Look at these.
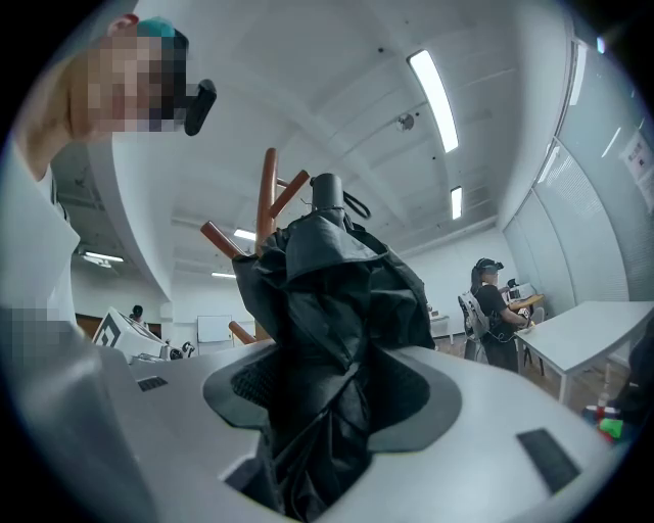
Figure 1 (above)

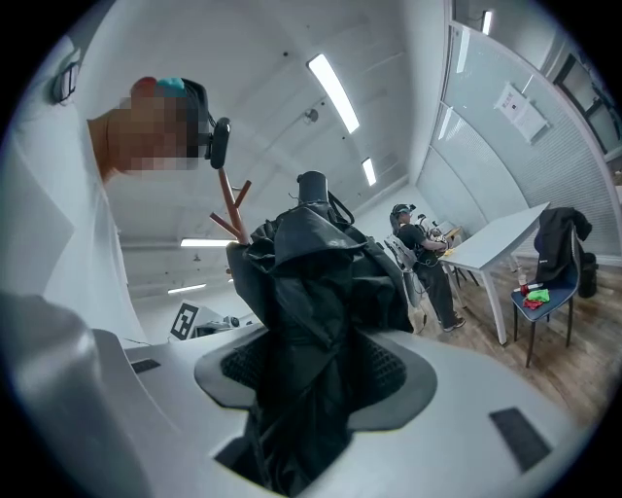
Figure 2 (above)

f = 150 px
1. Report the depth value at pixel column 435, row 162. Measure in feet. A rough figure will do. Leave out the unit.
8
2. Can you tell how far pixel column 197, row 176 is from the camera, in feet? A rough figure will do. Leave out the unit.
7
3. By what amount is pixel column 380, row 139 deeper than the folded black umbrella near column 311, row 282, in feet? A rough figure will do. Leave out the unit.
11
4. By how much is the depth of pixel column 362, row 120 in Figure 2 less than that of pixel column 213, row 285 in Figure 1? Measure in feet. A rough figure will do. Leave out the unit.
6
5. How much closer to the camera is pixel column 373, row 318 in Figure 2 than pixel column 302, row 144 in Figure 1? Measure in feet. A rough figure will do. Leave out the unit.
7
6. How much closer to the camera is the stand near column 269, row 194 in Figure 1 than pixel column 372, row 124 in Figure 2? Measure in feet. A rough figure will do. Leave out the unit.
8
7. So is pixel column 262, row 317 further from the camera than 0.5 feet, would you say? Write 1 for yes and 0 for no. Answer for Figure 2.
0
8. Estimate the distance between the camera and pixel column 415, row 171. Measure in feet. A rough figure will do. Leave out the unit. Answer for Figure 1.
10
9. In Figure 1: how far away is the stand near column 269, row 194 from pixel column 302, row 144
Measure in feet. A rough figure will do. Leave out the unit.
9
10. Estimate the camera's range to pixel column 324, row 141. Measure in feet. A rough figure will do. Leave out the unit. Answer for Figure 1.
7
